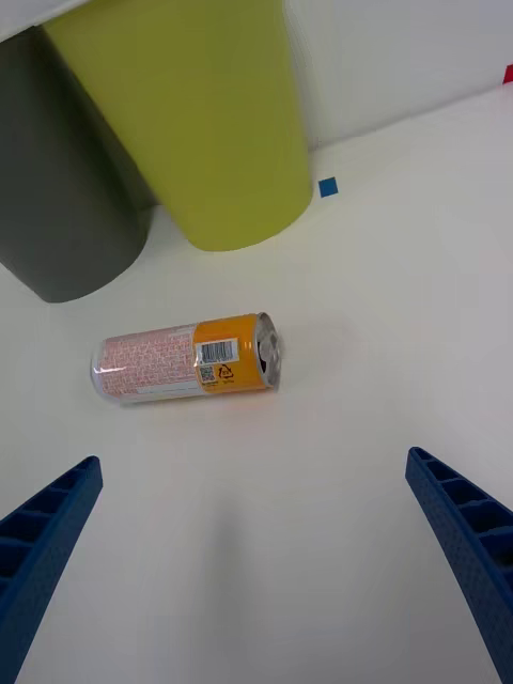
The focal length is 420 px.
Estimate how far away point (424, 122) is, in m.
0.496
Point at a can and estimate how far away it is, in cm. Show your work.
Location: (188, 359)
Edge pixels: (92, 371), (280, 350)
Span in the image = sqrt((280 - 92)^2 + (371 - 350)^2) = 189 px
Physical span ≈ 13.9 cm
Depth = focal length * physical span / span in the image = 420 * 13.9 / 189 = 30.9 cm
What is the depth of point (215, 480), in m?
0.267
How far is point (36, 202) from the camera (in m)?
0.399
